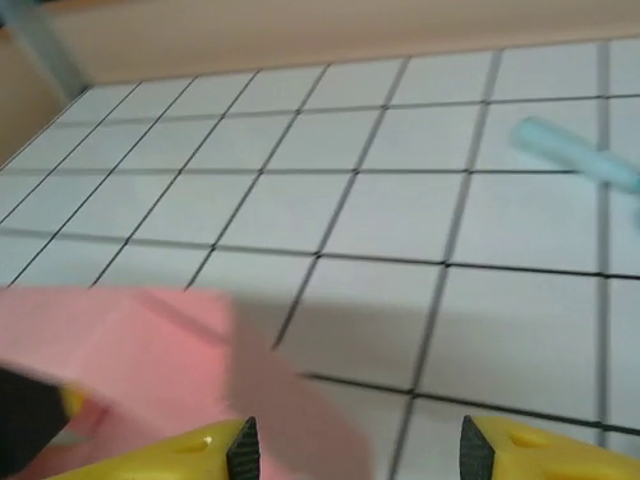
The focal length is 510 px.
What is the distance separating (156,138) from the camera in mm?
610

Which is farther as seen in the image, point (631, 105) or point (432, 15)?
point (432, 15)

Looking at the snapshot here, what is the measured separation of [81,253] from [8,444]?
0.860 ft

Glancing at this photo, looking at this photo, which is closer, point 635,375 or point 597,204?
point 635,375

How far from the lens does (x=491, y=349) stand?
0.963 ft

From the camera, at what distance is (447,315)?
318mm

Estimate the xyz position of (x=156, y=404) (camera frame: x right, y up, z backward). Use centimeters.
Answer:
(-5.1, -5.1, -15.8)

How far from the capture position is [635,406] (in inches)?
9.69

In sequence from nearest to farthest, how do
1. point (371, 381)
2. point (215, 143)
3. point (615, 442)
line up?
1. point (615, 442)
2. point (371, 381)
3. point (215, 143)

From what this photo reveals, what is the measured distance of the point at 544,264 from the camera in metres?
0.323

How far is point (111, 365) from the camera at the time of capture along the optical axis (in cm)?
16.3

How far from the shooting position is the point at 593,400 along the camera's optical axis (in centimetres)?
25.5

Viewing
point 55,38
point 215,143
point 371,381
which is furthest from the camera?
point 55,38

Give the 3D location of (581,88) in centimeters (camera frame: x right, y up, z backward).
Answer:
(23.4, 13.5, -44.1)

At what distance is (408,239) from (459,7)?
0.315 metres

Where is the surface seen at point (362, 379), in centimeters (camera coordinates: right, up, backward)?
(2.6, -8.6, -30.5)

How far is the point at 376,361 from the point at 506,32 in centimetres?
41.2

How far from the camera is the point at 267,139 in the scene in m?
0.535

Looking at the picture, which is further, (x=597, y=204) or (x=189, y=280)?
(x=189, y=280)

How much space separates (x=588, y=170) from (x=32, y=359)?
35.7cm

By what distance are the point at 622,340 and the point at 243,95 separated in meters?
0.496

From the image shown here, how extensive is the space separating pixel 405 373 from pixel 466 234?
0.119 meters

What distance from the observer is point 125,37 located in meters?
0.751
